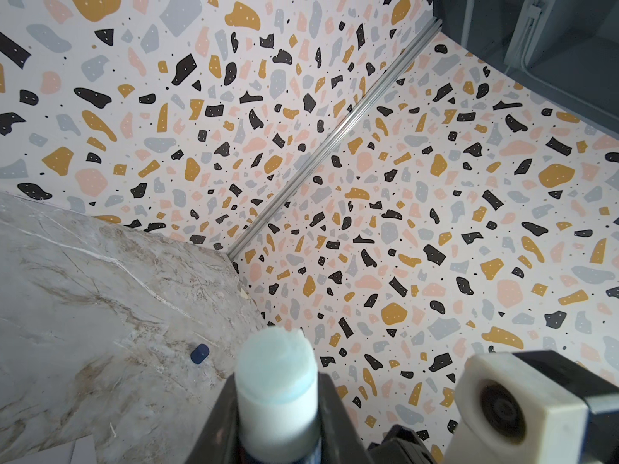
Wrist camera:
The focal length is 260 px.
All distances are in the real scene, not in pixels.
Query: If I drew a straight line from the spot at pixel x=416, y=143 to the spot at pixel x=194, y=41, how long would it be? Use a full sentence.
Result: As the crow flies, the spot at pixel x=416, y=143 to the spot at pixel x=194, y=41 is 63.1 centimeters.
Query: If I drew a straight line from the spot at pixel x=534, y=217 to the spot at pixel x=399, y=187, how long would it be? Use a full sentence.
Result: As the crow flies, the spot at pixel x=534, y=217 to the spot at pixel x=399, y=187 is 31.5 centimeters.
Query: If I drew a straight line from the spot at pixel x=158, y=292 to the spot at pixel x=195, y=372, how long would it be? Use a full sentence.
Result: As the crow flies, the spot at pixel x=158, y=292 to the spot at pixel x=195, y=372 is 17.2 centimeters.
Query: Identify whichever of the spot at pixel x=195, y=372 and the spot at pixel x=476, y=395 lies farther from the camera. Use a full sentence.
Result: When the spot at pixel x=195, y=372 and the spot at pixel x=476, y=395 are compared by camera distance, the farther is the spot at pixel x=195, y=372.
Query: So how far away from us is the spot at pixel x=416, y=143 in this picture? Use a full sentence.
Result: The camera sees the spot at pixel x=416, y=143 at a depth of 81.6 centimeters.
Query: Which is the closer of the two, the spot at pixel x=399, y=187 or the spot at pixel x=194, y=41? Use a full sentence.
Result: Between the spot at pixel x=399, y=187 and the spot at pixel x=194, y=41, the one that comes first in depth is the spot at pixel x=194, y=41.
